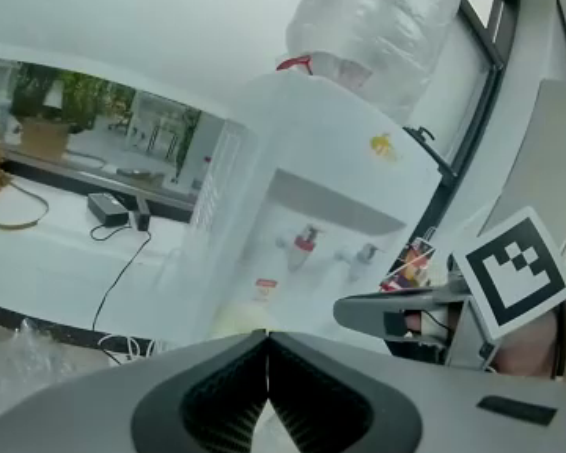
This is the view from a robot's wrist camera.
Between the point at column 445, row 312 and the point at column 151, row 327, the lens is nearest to the point at column 445, row 312.
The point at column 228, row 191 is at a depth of 11 in.
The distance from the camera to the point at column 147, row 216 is 25 in.
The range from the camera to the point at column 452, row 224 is 51 in.
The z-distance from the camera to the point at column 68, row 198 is 23 in.
